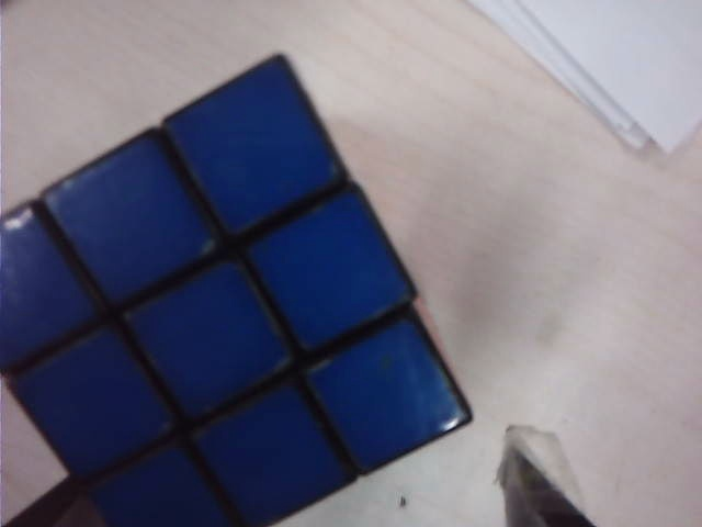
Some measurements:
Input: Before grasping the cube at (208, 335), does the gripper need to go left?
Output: Yes
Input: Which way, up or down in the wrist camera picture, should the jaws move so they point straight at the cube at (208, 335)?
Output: up
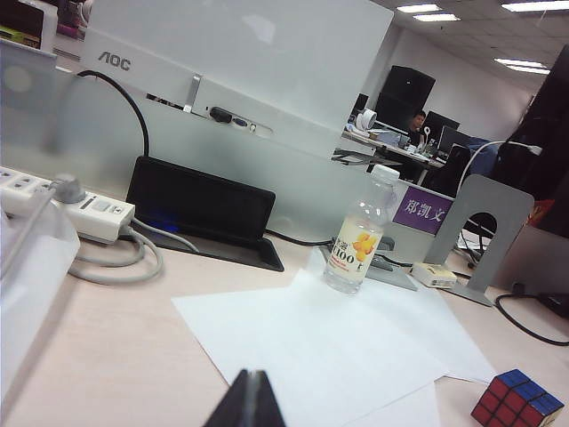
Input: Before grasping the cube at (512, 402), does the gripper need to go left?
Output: No
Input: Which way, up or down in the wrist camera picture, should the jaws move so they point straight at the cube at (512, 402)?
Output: down
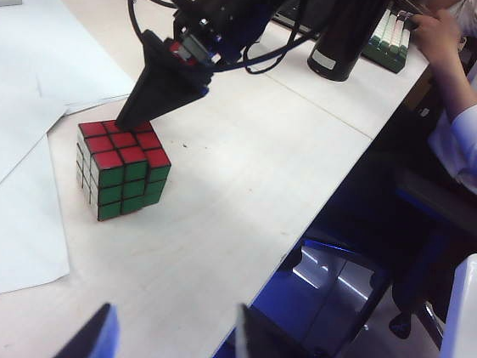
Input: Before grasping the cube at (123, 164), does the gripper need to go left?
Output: Yes
